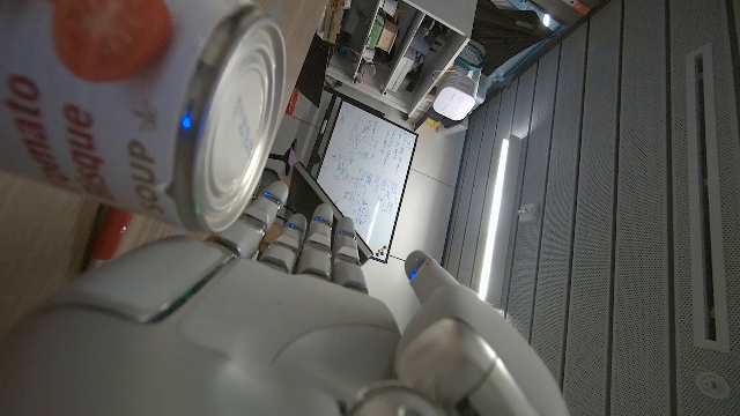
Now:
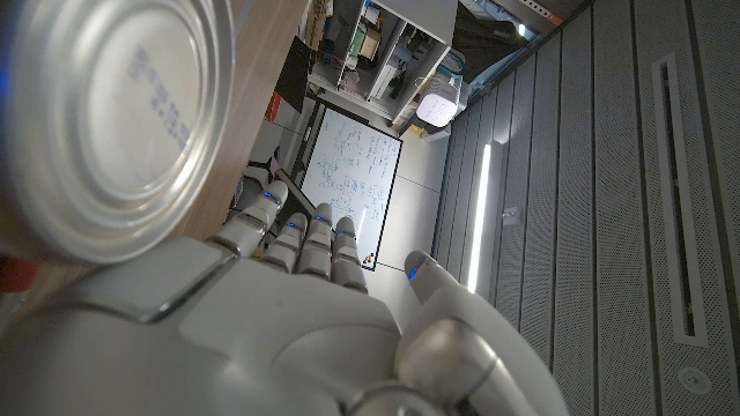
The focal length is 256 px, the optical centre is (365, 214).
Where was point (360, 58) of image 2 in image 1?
[377, 50]
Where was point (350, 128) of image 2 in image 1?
[366, 122]
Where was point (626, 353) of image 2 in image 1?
[641, 354]
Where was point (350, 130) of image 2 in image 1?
[366, 123]
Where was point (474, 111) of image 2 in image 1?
[493, 104]
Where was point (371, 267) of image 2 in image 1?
[384, 259]
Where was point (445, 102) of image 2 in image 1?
[463, 95]
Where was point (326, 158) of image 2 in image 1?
[341, 151]
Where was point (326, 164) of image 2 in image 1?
[341, 157]
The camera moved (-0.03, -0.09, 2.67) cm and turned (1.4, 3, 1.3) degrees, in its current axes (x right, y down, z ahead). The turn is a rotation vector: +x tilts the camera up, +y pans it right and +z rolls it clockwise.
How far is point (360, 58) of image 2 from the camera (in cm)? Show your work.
In image 1: (377, 50)
Lens distortion: small, but non-square pixels can throw off triangulation
Depth by eye ≈ 216.1 cm
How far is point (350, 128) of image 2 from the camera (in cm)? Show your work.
In image 1: (366, 122)
Lens distortion: small
Corrected for the turn = (366, 122) rotated by (-1.4, -3, -1.3) degrees = (351, 129)
Shift in x = 351 - 350 = 1 px, too small to triangulate
Depth by eye ≈ 232.5 cm
